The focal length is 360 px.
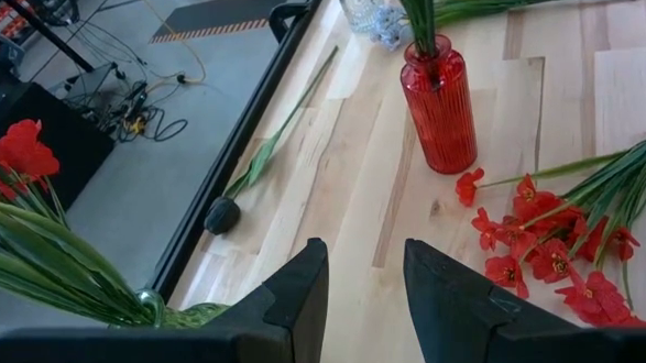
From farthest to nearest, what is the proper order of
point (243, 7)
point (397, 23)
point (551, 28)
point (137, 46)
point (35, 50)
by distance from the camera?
point (35, 50)
point (137, 46)
point (243, 7)
point (397, 23)
point (551, 28)

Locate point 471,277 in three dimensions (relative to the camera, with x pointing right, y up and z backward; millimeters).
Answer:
(33, -21, -77)

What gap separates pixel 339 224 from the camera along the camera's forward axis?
370 millimetres

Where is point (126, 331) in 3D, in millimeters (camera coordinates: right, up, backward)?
(-20, -15, -36)

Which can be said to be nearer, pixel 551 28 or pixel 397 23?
pixel 551 28

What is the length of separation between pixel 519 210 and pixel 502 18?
11.22 inches

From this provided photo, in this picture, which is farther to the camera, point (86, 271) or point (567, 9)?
point (567, 9)

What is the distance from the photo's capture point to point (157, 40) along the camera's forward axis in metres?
3.188

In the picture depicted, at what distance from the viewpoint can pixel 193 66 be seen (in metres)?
2.650

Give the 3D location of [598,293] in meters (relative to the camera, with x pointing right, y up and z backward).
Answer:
(0.179, -0.073, -0.221)

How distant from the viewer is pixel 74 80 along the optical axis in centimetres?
311.7

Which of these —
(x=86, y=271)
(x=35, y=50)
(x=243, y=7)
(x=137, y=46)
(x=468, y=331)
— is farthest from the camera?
(x=35, y=50)

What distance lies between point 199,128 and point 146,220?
0.621 metres

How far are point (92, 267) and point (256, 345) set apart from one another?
0.694ft

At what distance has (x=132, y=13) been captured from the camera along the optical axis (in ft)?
12.563

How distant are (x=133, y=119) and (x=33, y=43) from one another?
252.4cm

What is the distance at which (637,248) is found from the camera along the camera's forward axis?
0.250m

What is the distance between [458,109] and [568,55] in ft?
0.608

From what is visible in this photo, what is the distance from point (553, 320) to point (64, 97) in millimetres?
3755

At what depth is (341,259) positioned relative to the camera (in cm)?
34.8

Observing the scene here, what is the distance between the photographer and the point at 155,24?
3396 mm

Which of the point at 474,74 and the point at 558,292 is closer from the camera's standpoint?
the point at 558,292

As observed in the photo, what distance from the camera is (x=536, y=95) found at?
357 millimetres
